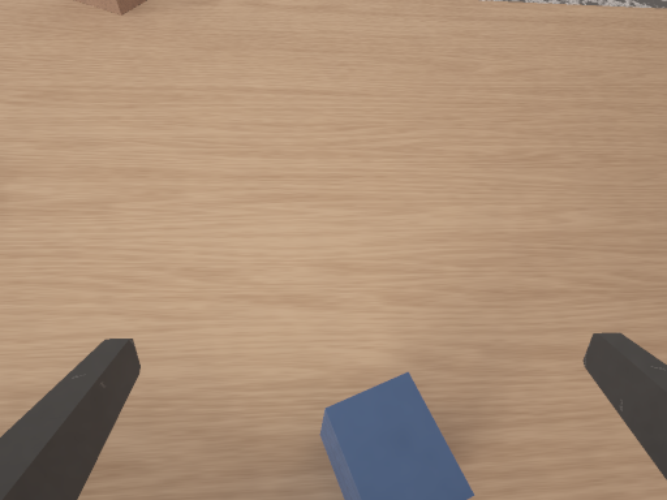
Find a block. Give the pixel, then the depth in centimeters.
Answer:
[391,447], 13.3 centimeters

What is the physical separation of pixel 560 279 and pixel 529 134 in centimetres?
13.8

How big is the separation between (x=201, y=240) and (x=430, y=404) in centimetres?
15.8

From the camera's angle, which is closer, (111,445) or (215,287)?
(111,445)

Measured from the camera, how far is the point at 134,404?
183 millimetres

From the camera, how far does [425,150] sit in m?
0.299

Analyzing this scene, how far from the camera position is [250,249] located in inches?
9.31

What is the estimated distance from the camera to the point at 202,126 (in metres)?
0.298

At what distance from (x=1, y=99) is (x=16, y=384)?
0.238 m

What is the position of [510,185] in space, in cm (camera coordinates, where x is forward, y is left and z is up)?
(28.3, -12.7, 4.6)

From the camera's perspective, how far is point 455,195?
273mm

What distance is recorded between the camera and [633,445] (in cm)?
18.6

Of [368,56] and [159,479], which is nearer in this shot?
[159,479]

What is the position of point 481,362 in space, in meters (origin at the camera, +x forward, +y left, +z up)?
(0.205, -0.077, -0.059)

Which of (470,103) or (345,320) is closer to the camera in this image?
(345,320)

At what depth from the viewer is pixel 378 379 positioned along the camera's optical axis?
19.7 cm

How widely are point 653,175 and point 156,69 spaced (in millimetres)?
408

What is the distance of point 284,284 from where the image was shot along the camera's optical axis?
0.735ft
